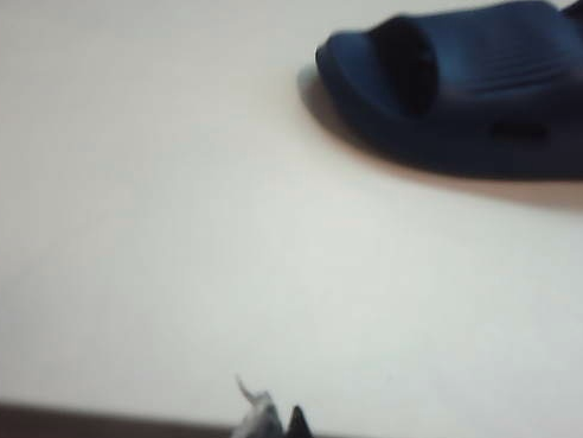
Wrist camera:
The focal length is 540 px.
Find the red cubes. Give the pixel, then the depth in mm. The camera can't see the red cubes from here.
So how far is the surface at (350, 277) from the surface at (348, 300)? Report lengths in mm. Answer in a sentence. My estimate is 13 millimeters.
The flat slipper @ (503, 86) is how far from the camera? Report lengths in mm. Answer in a sentence. The flat slipper @ (503, 86) sits about 291 millimeters away.
From the camera, how far is the surface at (257, 284)? Report lengths in mm. Answer in a sentence. It's roughly 228 millimeters from the lens.
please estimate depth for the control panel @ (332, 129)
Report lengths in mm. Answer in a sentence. I'd need a view that shows the control panel, and this one doesn't.
